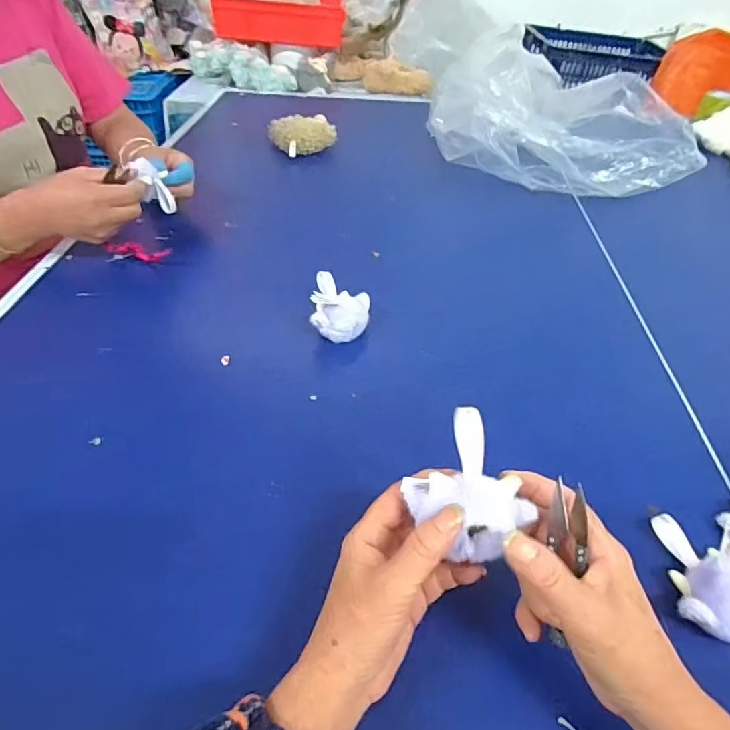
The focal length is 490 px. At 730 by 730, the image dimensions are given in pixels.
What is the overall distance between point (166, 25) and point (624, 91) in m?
1.289

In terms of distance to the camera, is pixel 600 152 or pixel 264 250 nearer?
pixel 264 250

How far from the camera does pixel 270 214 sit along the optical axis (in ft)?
2.598

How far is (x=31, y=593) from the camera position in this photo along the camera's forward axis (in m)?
0.381

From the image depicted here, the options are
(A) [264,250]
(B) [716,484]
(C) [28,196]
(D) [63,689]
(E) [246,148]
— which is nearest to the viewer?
(D) [63,689]

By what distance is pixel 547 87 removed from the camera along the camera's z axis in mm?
987

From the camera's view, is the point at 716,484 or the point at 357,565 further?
the point at 716,484

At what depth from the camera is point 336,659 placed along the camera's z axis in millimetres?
254

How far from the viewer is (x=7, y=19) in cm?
68.0

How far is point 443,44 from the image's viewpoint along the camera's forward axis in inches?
56.15

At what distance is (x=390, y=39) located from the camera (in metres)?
1.352

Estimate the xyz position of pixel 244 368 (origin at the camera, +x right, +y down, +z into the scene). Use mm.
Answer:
(-126, 3, 511)

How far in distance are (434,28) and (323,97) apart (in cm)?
42.4

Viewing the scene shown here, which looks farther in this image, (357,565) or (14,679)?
(14,679)

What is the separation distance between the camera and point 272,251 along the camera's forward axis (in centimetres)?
71.2

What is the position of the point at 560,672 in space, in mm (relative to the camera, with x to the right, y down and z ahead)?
(125, 196, 313)

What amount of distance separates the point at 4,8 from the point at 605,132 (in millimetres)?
938

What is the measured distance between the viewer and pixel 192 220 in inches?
29.69

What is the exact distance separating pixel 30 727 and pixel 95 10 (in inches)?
60.79

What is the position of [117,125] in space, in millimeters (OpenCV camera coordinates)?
(-437, -424, 869)

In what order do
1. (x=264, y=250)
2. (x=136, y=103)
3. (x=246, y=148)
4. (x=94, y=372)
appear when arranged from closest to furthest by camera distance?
(x=94, y=372)
(x=264, y=250)
(x=246, y=148)
(x=136, y=103)

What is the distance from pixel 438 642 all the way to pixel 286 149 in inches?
33.50

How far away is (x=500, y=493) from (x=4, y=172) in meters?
0.799
